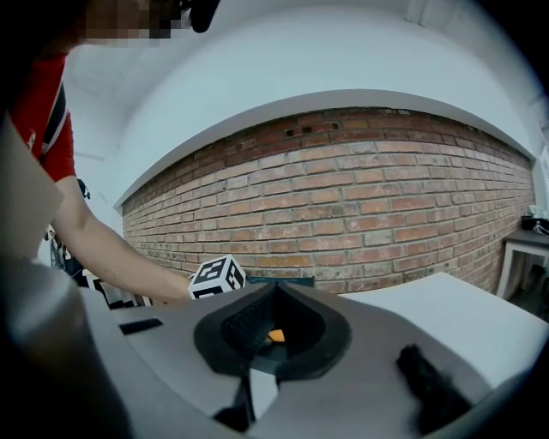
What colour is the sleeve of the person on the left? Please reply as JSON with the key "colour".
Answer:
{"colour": "red"}
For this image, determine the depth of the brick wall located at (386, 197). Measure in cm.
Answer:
39.1 centimetres
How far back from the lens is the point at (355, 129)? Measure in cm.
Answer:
41.4 centimetres
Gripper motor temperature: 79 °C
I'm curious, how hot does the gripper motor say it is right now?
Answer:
The gripper motor temperature reads 79 °C.
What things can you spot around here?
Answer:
I can see a brick wall, a person's arm, a cube with black-and-white markers, dark gripper parts, white table surfaces and a dark blurry object at the lower right.
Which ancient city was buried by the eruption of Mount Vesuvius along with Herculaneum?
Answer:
Pompeii
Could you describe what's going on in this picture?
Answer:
A wide, fisheye-like view shows a room with a long brick wall, a pale wall above it and white table surfaces. On the left, a person leans in with an arm reaching towards a cube covered in black-and-white marker patterns. Dark gripper parts fill the lower middle of the view.
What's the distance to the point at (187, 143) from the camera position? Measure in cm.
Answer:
51.2 centimetres
